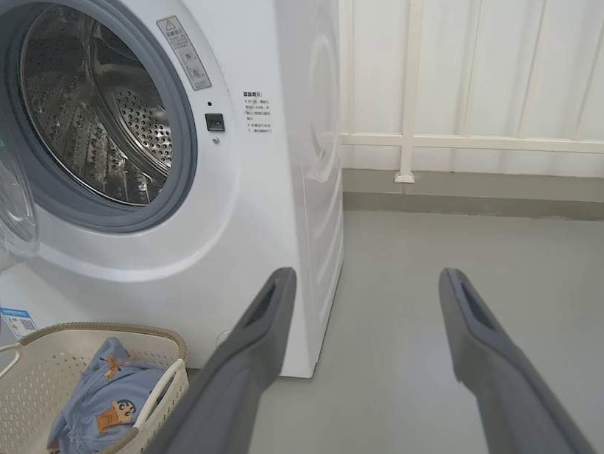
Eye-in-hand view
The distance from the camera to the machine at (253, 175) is 45 centimeters.
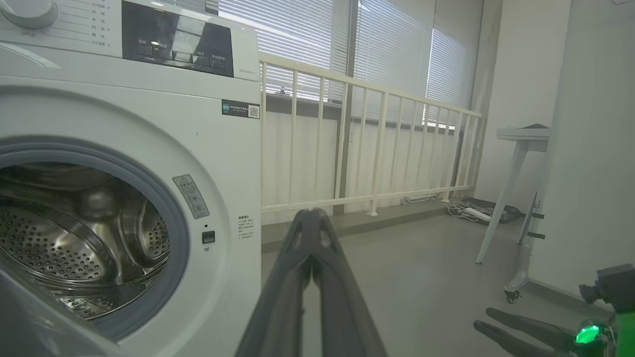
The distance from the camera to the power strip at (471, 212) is 196 centimeters.
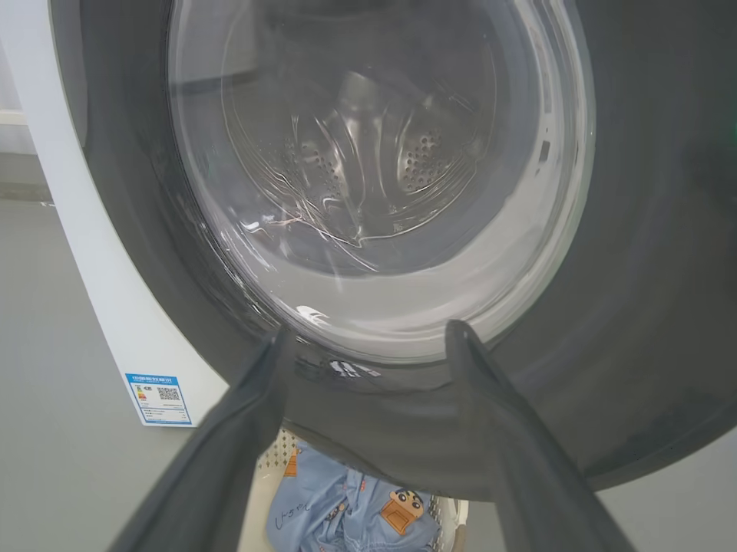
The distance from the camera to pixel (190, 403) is 51 centimeters.
